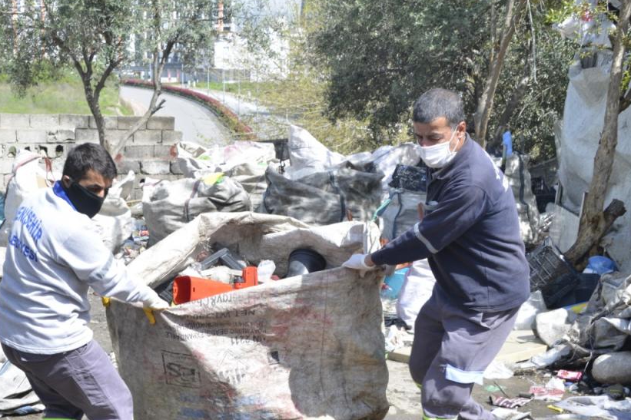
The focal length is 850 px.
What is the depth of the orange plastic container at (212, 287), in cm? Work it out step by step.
Opposite edges: (172, 291), (257, 275)
True size ≈ 37.7 cm
Size in the image = √((257 − 172)² + (291 − 275)²) = 86 px
Depth = focal length × true size / size in the image = 850 × 37.7 / 86 = 372.6 cm
